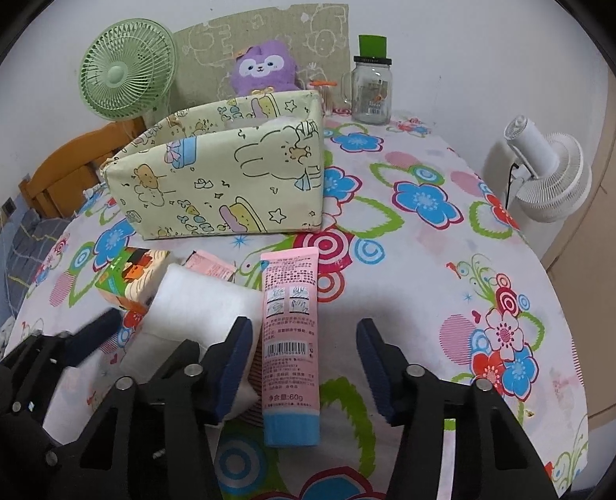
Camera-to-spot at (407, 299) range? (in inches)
6.3 inches
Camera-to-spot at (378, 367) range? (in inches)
3.2 inches
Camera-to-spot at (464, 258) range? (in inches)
7.2 inches
